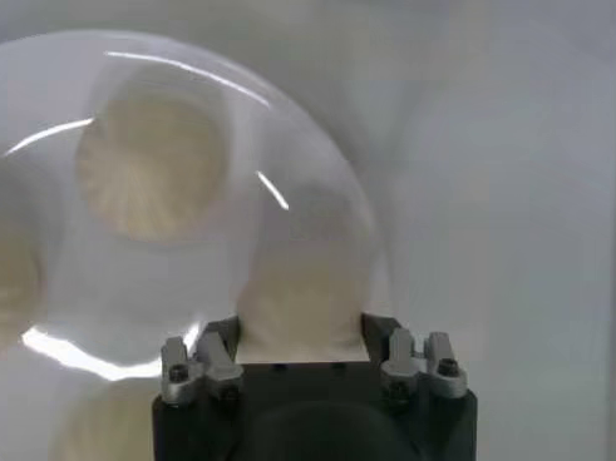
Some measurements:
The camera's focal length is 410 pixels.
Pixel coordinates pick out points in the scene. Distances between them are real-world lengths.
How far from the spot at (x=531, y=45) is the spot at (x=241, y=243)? 26.1 centimeters
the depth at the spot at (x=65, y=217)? 23.7 centimeters
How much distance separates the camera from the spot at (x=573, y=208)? 31.7 centimeters
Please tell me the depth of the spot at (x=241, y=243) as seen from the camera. 25.8 centimeters
